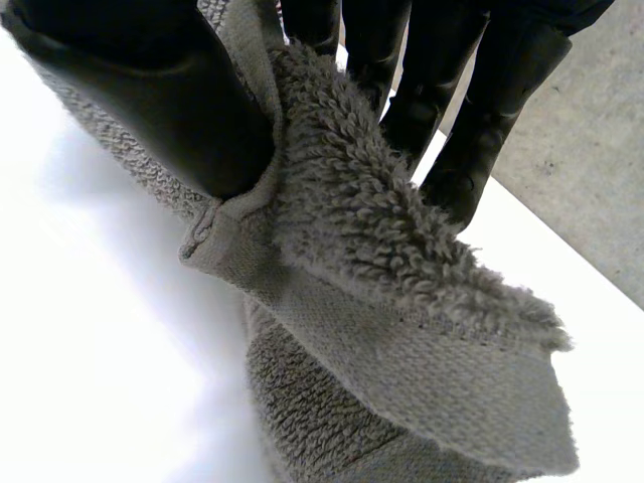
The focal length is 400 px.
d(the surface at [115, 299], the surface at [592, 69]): 68.4 centimeters
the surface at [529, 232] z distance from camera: 63.4 centimeters
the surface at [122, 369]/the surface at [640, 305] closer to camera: The surface at [122, 369]
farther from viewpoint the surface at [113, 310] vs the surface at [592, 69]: The surface at [592, 69]
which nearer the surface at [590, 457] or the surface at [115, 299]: The surface at [115, 299]
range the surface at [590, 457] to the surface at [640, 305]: 32.7 centimeters
